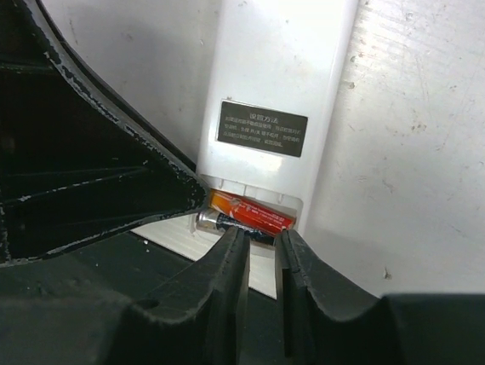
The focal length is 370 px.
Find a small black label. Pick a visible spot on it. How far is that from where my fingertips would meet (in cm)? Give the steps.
Where the fingertips would meet: at (261, 234), depth ≈ 14.9 cm
Small black label: at (262, 129), depth ≈ 15.4 cm
Ahead = object depth - fingertip depth = 15.4 - 14.9 = 0.5 cm
Right of the fingertips ≈ 0.0 cm
Down from the fingertips ≈ -4.3 cm
Distance = sqrt(ahead^2 + right^2 + down^2) = sqrt(0.5^2 + 0.0^2 + (-4.3)^2) = 4.3 cm
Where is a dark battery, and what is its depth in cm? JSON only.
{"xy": [212, 219], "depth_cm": 17.7}
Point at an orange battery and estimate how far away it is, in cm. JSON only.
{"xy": [252, 214], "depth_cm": 16.6}
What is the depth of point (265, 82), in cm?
15.0
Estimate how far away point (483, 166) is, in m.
0.16
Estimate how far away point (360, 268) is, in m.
0.18
